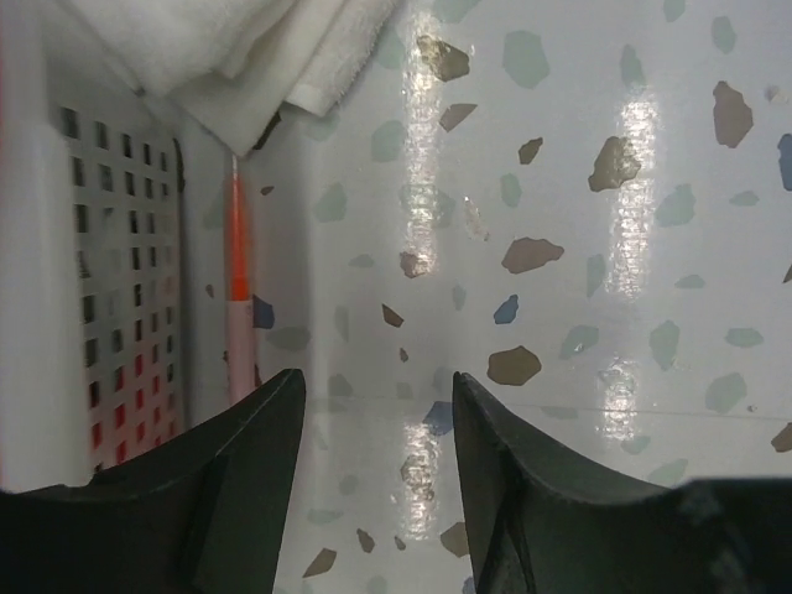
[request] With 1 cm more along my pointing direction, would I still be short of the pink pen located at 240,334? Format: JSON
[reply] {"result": true}
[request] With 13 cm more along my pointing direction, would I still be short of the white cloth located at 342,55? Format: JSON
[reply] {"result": false}
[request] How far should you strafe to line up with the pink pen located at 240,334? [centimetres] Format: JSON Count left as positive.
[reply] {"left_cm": 5.3}
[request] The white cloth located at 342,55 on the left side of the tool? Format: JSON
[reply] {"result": true}
